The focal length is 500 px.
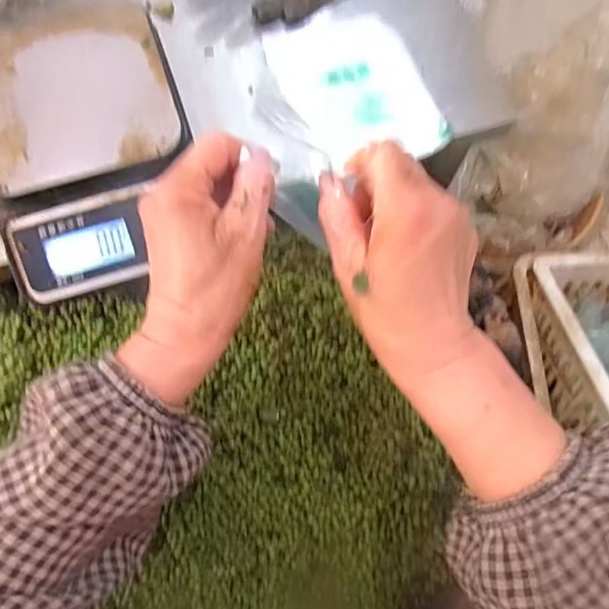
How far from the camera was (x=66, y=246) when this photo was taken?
36.9 cm

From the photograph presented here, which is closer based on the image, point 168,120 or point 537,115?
point 168,120

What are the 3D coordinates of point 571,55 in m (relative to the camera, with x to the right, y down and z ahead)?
(0.374, -0.345, 0.758)

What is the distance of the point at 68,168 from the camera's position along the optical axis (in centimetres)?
36.4

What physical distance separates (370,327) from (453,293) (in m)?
0.044

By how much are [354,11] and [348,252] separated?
12.76 inches

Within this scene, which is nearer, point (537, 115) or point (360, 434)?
point (360, 434)

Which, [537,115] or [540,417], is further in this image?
[537,115]

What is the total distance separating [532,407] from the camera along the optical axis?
25.2 cm

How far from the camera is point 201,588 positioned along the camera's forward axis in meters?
0.350

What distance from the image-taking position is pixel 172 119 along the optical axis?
0.377 metres

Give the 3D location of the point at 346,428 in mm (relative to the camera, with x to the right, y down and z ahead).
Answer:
(30, 94, 368)

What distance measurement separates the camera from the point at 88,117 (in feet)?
1.214

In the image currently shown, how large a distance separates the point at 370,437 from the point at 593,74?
0.652 m

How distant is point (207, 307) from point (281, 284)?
16.4 centimetres

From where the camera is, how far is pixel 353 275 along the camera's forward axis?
0.259 m

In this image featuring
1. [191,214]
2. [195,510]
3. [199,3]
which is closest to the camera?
[191,214]

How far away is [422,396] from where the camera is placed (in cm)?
25.5

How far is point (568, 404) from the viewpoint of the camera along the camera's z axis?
0.546m

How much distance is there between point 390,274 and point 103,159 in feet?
0.781

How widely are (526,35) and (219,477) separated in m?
1.107

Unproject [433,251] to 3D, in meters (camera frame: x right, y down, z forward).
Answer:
(0.061, -0.024, 0.244)

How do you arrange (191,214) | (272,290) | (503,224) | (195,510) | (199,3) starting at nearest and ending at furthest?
(191,214) < (195,510) < (272,290) < (199,3) < (503,224)
